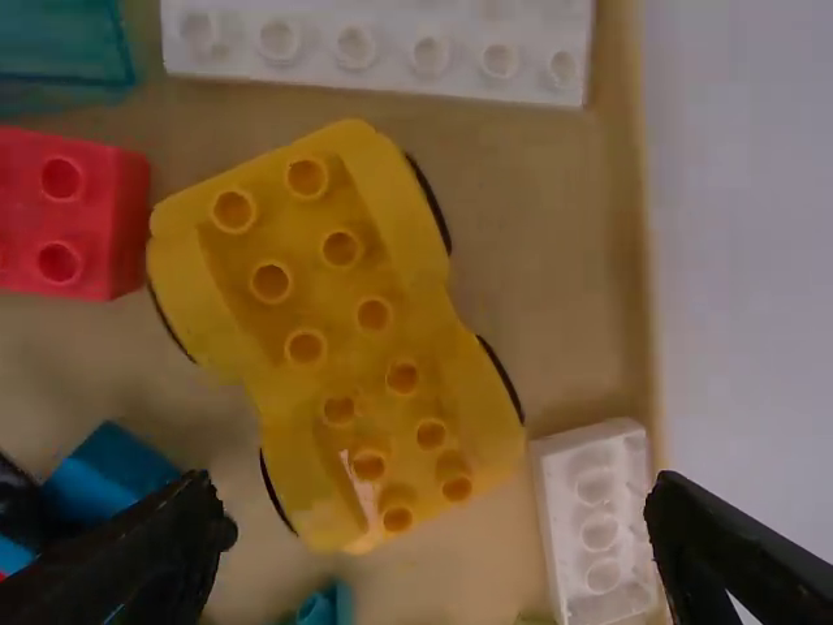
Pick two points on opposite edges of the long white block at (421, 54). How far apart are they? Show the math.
Actual size ≈ 9.8 cm
Edges: (163, 54), (588, 54)
Apparent size = 588 − 163 = 425 px
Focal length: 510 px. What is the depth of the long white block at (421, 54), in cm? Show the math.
Distance = focal length × actual size / apparent size = 510 × 9.8 / 425 = 11.8 cm
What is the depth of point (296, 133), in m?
0.124
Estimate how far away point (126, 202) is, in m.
0.108
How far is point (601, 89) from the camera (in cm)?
13.4
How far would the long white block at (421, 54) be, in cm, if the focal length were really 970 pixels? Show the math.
Distance = focal length × actual size / apparent size = 970 × 9.8 / 425 = 22.4 cm
